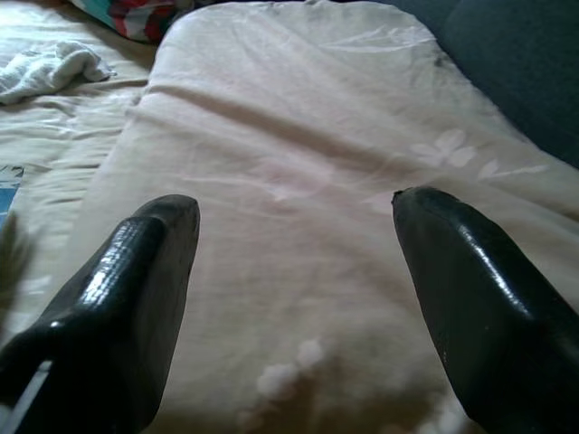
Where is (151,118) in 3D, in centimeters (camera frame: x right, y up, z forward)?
(-11.9, 8.3, 32.1)

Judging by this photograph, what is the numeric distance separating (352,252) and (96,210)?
6.73 inches

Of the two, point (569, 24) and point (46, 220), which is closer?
point (569, 24)

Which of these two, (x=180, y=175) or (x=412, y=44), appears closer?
(x=180, y=175)

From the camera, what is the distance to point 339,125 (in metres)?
0.288

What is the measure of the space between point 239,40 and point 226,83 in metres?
0.132

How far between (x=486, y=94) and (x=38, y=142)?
1.793ft

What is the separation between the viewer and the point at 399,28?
1.480ft

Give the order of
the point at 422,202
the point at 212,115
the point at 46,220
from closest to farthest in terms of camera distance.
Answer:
the point at 422,202 < the point at 212,115 < the point at 46,220

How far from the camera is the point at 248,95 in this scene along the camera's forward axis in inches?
13.25

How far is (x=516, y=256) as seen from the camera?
0.211 feet

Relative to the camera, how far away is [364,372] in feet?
0.516

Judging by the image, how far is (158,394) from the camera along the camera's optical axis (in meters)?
0.072

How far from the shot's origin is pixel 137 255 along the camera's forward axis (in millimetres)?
63

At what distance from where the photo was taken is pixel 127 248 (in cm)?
6.4

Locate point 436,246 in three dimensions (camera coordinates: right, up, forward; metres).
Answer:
(0.033, -0.007, 0.079)

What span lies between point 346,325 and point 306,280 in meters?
0.031

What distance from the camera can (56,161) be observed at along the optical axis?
0.454m

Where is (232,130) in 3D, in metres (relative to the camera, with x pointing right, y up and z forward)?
(-0.044, 0.066, 0.293)

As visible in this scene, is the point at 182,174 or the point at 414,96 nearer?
the point at 182,174

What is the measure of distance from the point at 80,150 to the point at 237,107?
0.274 metres

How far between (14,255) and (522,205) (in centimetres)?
41.4

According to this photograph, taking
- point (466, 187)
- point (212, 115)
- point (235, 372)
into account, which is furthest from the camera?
point (212, 115)
